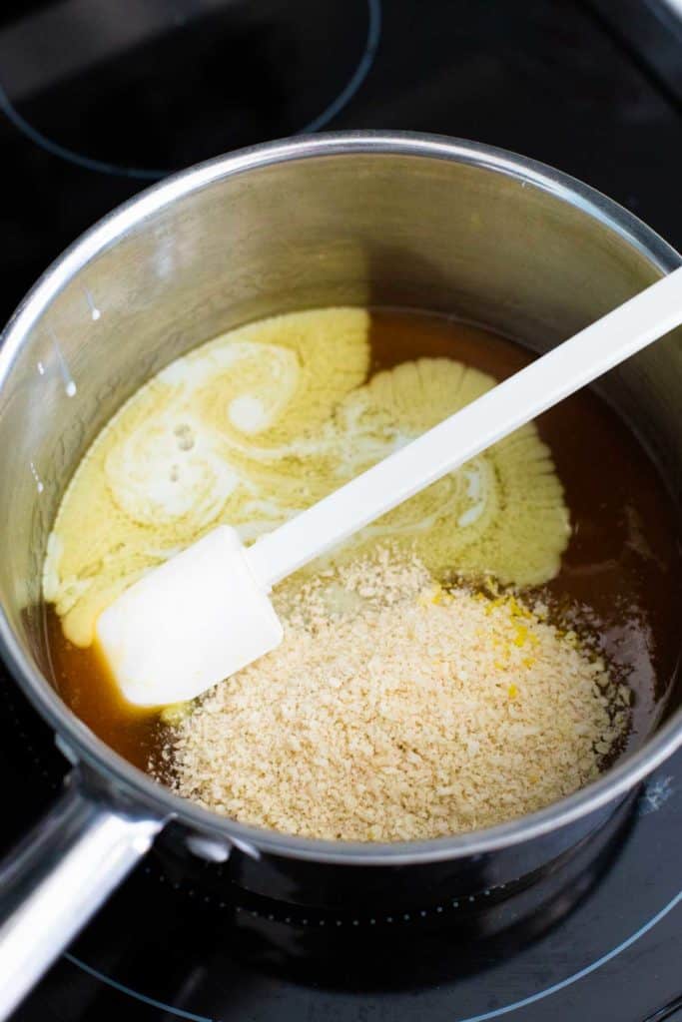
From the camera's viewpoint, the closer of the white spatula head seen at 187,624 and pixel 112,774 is pixel 112,774.
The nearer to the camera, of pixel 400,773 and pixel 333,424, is pixel 400,773.
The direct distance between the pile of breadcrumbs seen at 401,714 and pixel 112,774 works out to 4 inches.
